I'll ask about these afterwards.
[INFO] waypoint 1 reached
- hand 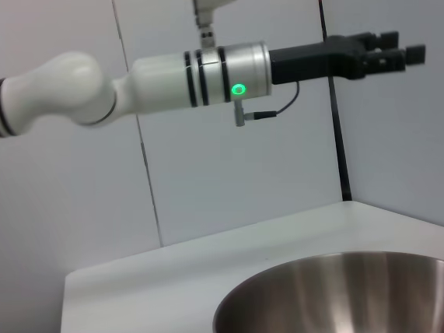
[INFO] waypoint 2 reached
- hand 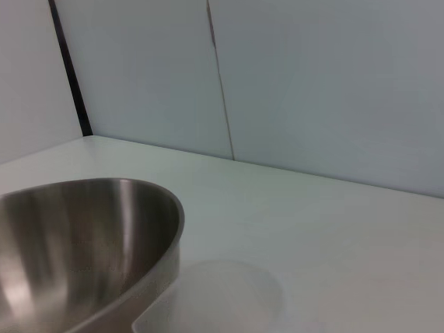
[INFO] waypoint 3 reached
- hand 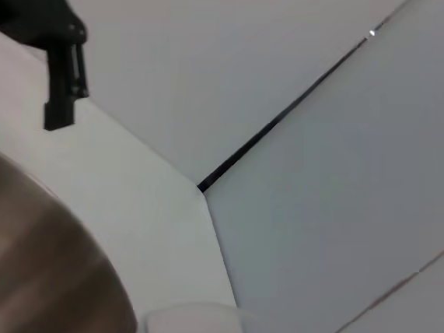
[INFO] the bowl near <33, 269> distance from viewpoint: 291 mm
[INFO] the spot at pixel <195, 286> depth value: 576 mm
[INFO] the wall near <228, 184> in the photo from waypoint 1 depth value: 931 mm
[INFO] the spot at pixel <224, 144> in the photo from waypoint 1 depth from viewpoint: 916 mm
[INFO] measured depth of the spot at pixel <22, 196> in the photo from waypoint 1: 812 mm
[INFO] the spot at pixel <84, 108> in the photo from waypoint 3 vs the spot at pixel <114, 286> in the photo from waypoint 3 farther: the spot at pixel <84, 108> in the photo from waypoint 3
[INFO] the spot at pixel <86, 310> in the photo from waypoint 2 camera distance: 348 mm
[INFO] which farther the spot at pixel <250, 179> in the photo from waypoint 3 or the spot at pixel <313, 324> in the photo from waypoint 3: the spot at pixel <250, 179> in the photo from waypoint 3
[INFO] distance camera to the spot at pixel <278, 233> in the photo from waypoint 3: 654 mm
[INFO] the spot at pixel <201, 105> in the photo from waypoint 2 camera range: 653 mm
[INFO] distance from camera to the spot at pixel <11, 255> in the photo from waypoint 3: 288 mm
